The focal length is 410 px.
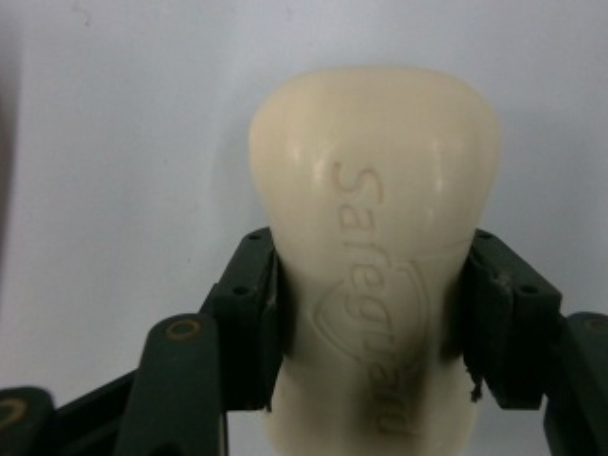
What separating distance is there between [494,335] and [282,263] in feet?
0.145

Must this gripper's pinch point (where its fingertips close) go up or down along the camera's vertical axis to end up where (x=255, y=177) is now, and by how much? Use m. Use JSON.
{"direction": "up", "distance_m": 0.020}

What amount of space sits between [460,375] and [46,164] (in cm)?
11.7

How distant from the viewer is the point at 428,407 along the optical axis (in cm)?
8.5

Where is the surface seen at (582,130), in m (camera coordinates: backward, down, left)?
(-0.101, -0.025, -0.072)

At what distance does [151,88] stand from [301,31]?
1.61 inches

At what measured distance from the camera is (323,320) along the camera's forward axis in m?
0.084

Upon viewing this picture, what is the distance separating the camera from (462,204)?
78mm

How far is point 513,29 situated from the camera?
0.323 feet

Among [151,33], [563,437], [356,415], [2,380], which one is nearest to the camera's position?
[563,437]

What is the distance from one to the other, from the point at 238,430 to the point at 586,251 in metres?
0.103

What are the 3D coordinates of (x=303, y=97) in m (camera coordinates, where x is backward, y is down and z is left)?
(-0.081, -0.025, 0.000)

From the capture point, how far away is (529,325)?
6.9 cm

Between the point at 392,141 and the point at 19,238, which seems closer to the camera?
the point at 392,141

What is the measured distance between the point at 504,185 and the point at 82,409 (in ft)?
0.338

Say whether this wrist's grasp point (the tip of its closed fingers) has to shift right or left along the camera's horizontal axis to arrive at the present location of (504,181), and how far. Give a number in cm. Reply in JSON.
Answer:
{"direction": "right", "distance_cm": 3.5}

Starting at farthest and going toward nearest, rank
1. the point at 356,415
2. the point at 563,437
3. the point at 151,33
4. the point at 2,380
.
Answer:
1. the point at 2,380
2. the point at 151,33
3. the point at 356,415
4. the point at 563,437

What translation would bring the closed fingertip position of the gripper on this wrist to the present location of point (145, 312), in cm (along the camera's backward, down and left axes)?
(-0.7, 1.6, 6.2)

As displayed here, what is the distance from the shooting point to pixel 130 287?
11.9 cm

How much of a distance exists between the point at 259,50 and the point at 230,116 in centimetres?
1.8

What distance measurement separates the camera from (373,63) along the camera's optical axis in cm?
10.3

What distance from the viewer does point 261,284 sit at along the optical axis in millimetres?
80

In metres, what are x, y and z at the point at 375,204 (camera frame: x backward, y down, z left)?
(-0.077, -0.004, -0.013)

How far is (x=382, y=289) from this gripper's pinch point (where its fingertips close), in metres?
0.033

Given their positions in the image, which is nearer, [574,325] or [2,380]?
[574,325]

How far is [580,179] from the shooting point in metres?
0.103

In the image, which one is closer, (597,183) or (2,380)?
(597,183)
